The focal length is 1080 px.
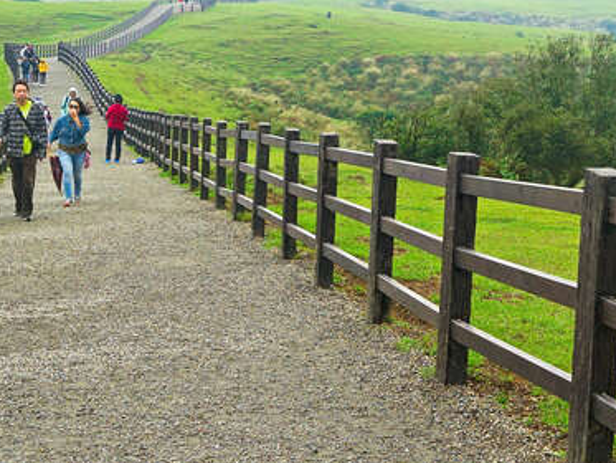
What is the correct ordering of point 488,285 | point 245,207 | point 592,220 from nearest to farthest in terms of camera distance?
point 592,220 → point 488,285 → point 245,207

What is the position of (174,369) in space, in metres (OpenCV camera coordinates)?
(-0.97, 1.00, 8.28)

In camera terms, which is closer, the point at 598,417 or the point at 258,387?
the point at 598,417

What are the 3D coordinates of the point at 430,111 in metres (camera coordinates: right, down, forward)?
(6.58, -6.43, 57.44)

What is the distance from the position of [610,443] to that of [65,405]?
3.54 metres

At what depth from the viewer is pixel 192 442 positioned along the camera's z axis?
21.3 ft

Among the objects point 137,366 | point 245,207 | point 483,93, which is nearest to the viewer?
point 137,366

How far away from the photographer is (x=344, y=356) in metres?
8.58

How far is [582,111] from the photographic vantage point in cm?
6044

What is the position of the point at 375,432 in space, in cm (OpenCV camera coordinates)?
(42, 120, 667)

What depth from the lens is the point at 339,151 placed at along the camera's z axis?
10.6m

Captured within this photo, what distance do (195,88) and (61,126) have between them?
49613 mm

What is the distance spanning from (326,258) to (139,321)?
7.14 feet

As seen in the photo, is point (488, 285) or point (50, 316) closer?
point (50, 316)

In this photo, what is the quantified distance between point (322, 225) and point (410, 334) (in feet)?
7.83

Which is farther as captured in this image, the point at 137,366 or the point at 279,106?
the point at 279,106

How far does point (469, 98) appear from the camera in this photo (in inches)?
2427

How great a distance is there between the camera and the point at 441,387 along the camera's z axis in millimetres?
7565

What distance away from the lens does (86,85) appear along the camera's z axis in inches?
2040

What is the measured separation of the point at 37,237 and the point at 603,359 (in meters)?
11.7

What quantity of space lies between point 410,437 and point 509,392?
122cm

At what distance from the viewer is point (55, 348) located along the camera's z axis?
9.03m

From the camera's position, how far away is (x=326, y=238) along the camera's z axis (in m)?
11.3
